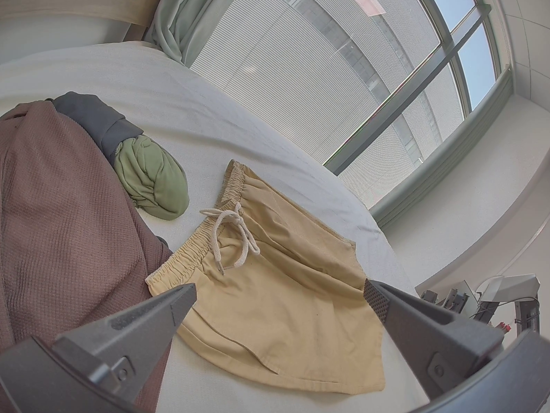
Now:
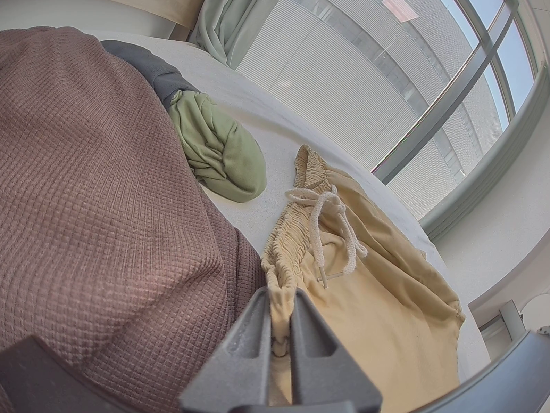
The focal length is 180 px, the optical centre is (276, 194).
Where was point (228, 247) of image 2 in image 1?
[152, 255]
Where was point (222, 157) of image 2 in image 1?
[153, 191]
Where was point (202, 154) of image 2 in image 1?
[139, 191]
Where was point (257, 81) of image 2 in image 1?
[212, 77]
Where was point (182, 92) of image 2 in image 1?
[123, 143]
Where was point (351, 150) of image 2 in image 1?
[304, 143]
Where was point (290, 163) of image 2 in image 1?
[219, 177]
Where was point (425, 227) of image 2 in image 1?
[378, 211]
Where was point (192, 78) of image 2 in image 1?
[140, 97]
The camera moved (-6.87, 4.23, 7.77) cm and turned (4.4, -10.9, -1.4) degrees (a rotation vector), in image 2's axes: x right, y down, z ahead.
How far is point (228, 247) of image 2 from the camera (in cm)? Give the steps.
Same point in image 1: (152, 255)
Lens distortion: too large to triangulate
Depth ≈ 10.7 cm
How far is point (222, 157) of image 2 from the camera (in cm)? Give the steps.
Same point in image 1: (153, 191)
Lens distortion: too large to triangulate
Depth ≈ 15.3 cm
